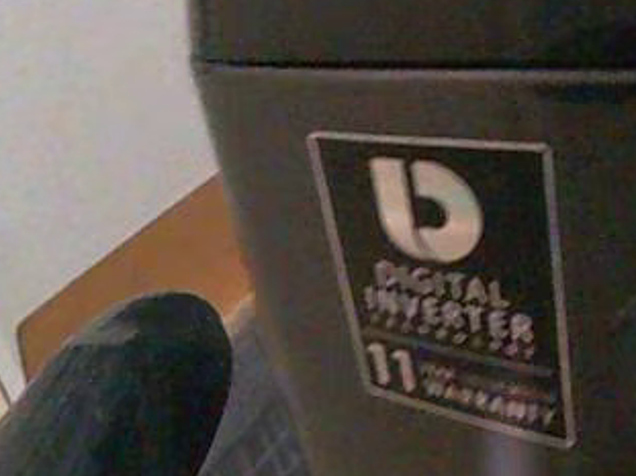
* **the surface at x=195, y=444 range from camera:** 94 mm.
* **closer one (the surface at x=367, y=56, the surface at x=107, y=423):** The surface at x=107, y=423.
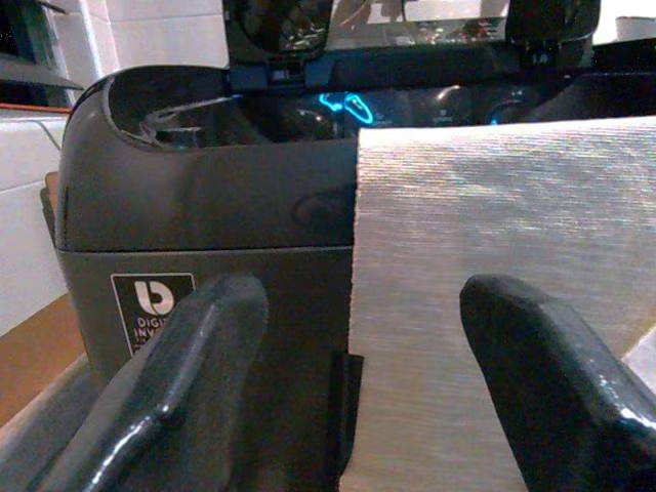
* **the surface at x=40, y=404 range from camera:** 558 mm.
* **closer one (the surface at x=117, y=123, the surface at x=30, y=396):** The surface at x=117, y=123.
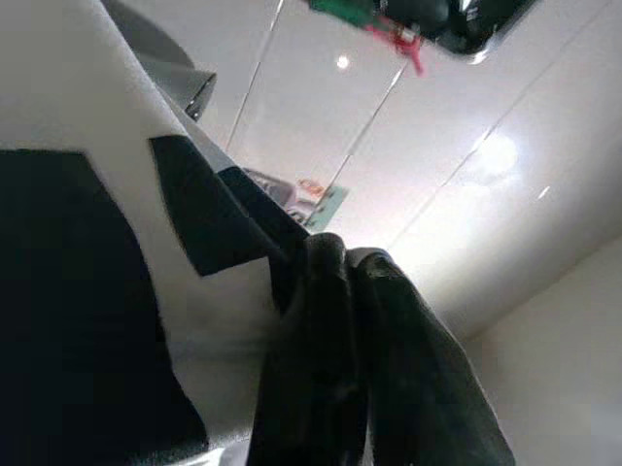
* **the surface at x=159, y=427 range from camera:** 70 mm.
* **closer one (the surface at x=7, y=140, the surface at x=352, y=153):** The surface at x=7, y=140.
